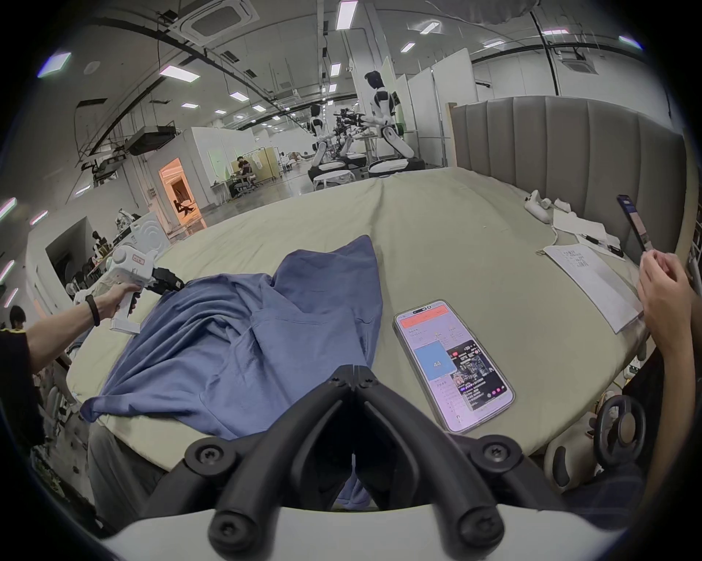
Which one is deeper in the image, the spot at (189, 266) or the spot at (199, 190)?
Answer: the spot at (199, 190)
Report the point-to-point distance between the spot at (235, 225) and the spot at (302, 238). In m, please. Roughly is fine.
Answer: 0.57 m
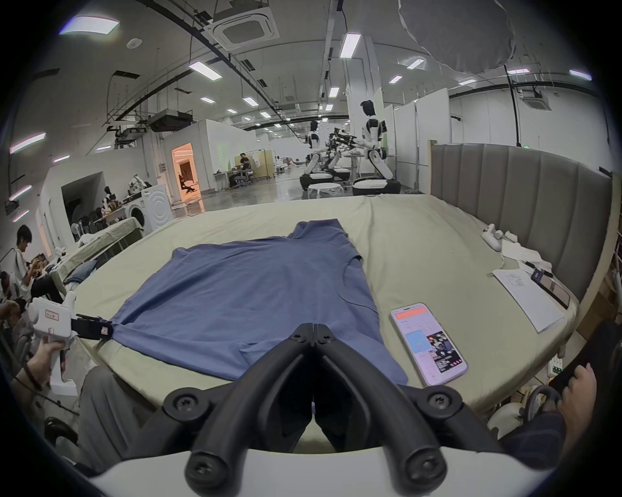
Which one is deeper in the image, the spot at (297, 151) or the spot at (455, 151)?
Answer: the spot at (297, 151)
Report the point-to-point distance between the spot at (402, 115) and the spot at (297, 151). In m, please. Roughly is fine.
Answer: 5.33 m
